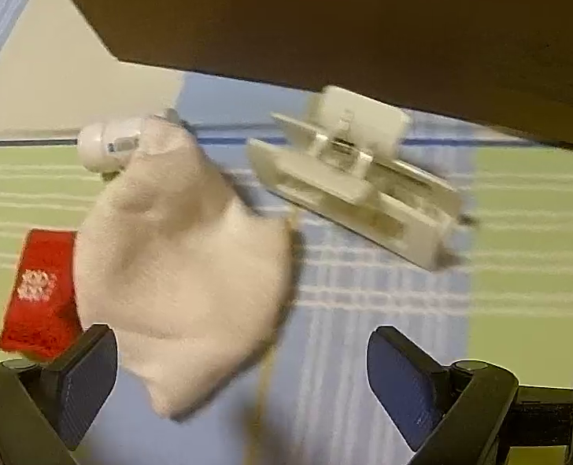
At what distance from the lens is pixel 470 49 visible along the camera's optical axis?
202mm

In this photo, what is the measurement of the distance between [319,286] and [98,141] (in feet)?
0.41

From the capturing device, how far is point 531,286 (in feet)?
0.70

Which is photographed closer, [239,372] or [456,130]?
[239,372]

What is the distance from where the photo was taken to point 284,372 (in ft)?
0.74

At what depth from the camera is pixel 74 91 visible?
12.31 inches

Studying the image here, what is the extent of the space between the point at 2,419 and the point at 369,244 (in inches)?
7.18

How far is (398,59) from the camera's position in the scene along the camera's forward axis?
0.22 meters

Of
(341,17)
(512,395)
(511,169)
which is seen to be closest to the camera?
(512,395)

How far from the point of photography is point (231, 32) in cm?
24.9

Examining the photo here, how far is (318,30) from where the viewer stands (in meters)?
0.23

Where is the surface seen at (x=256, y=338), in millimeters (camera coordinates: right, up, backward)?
(-11, -40, -220)

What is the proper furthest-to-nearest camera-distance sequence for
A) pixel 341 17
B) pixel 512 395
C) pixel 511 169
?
pixel 511 169, pixel 341 17, pixel 512 395

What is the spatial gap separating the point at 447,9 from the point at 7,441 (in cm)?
18.2

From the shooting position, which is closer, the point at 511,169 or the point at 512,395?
the point at 512,395

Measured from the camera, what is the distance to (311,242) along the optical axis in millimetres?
245

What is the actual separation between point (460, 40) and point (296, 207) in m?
0.10

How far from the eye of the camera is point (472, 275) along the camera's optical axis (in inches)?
8.78

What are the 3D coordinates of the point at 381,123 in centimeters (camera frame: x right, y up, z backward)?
(3.5, 3.9, -20.9)

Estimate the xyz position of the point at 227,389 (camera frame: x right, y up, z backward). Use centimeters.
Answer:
(-2.3, -6.2, -22.6)

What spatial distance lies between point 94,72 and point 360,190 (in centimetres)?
19.1

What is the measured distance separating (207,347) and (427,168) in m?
0.12
